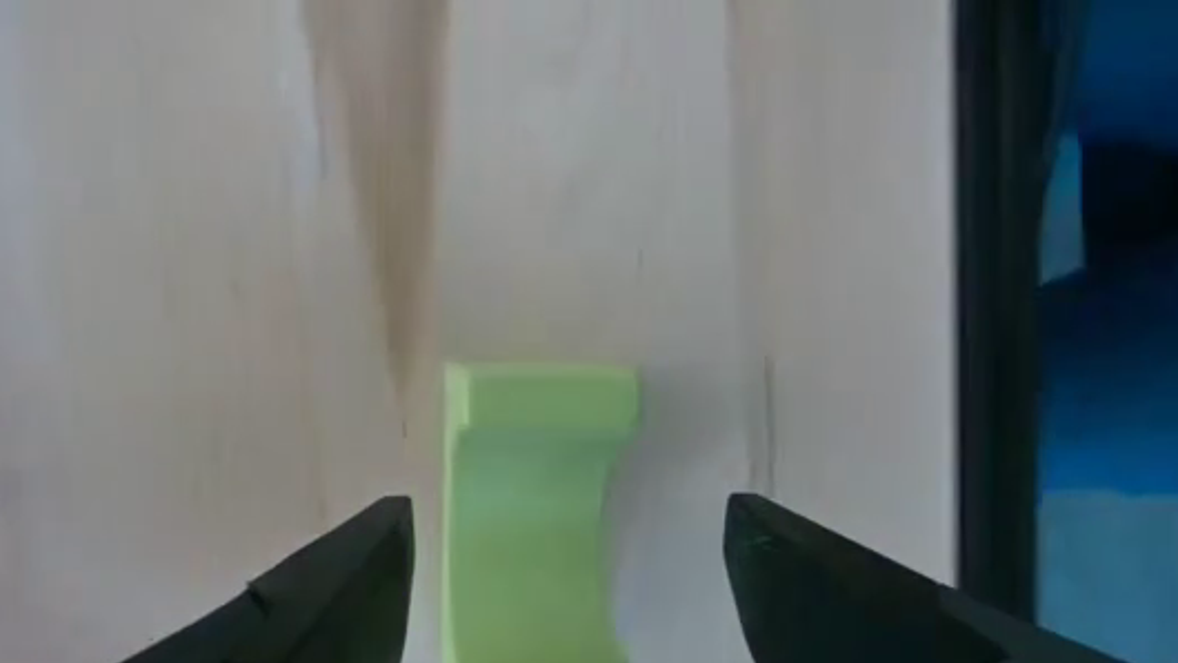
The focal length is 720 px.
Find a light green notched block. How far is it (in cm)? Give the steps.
Pixel: (536, 541)
Edge pixels: (445, 547), (605, 549)
Size in pixels = √((605 − 445)² + (549 − 547)²) = 160 px
Real size ≈ 3.1 cm
Distance from the camera = focal length × real size / size in pixels = 720 × 3.1 / 160 = 13.9 cm
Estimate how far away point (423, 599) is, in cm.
14.7
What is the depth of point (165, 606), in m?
0.14
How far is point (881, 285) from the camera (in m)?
0.16
